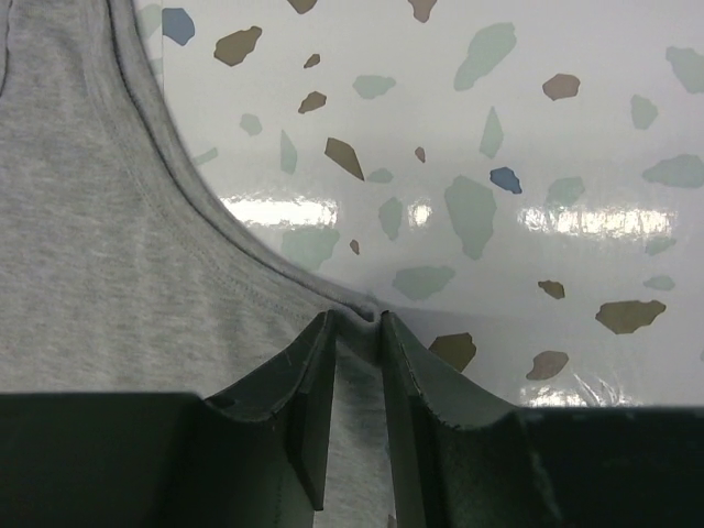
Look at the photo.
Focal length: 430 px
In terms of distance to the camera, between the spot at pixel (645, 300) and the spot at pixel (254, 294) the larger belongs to the spot at pixel (254, 294).
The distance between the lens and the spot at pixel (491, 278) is 142mm.
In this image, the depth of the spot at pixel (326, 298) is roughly 155mm.
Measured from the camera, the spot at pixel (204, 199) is 162mm away.
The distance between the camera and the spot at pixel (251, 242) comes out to 160mm.
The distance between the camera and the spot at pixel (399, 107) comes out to 143mm.
